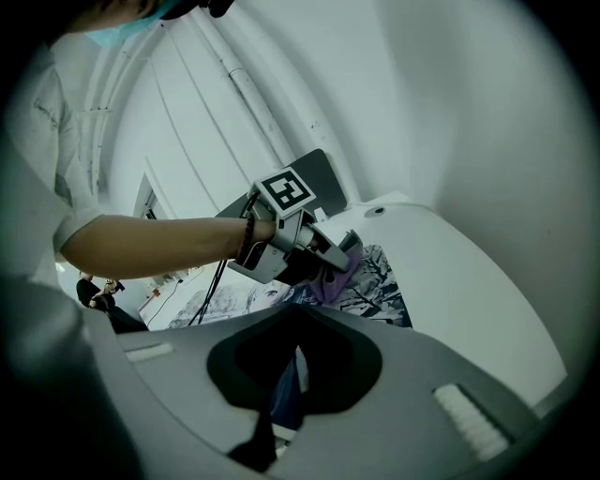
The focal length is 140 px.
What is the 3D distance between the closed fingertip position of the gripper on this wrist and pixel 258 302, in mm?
244

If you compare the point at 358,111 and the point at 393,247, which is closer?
the point at 393,247

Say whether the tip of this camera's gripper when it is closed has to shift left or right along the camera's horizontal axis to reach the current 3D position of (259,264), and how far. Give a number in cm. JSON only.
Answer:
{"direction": "left", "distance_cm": 4.4}

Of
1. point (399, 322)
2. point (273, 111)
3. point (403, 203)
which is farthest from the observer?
point (273, 111)

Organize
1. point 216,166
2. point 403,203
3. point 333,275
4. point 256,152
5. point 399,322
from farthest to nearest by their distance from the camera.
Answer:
point 216,166 → point 256,152 → point 403,203 → point 333,275 → point 399,322

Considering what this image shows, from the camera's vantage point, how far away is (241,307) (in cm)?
32.0

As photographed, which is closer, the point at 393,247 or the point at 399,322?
the point at 399,322

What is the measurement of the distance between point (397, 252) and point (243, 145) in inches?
29.90

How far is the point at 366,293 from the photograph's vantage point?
19.3 cm

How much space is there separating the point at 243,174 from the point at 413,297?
0.80m

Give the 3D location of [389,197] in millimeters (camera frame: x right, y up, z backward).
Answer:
(313, 132, -442)

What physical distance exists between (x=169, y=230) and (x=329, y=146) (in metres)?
0.51

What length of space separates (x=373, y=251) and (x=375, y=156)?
1.560 ft

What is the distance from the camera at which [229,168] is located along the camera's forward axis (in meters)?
0.68

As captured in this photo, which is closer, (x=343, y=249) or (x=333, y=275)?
(x=333, y=275)

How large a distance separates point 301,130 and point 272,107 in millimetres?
173

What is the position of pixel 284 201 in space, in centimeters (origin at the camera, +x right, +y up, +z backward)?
(-2.0, 4.4, -17.9)

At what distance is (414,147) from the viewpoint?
422 millimetres

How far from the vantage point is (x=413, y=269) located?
0.587ft

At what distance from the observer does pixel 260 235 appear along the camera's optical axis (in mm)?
182

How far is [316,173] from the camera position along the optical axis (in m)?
0.48

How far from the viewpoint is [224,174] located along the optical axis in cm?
70.0

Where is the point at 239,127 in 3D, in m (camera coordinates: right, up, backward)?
(-0.296, 0.523, -0.564)

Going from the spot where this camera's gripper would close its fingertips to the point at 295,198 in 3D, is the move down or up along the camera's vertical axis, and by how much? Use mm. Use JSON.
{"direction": "up", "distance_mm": 102}

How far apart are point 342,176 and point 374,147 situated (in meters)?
0.22

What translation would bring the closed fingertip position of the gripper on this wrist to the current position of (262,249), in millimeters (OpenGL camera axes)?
(-43, 33, -76)

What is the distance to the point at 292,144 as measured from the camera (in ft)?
1.84
